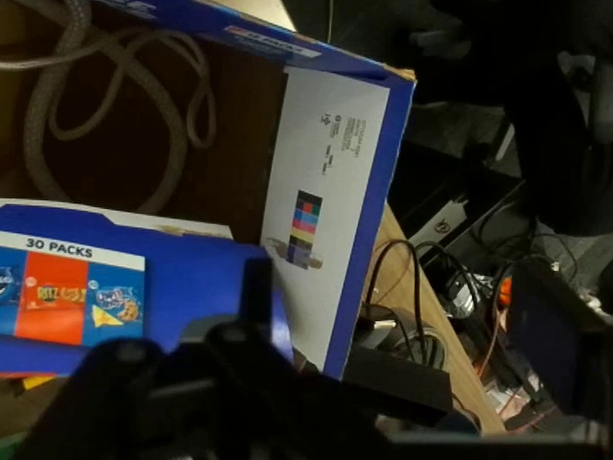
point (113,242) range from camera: 12.0 in
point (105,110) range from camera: 17.9 in
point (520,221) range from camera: 42.3 in
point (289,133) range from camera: 13.6 in
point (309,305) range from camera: 13.7 in
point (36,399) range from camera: 19.9 in
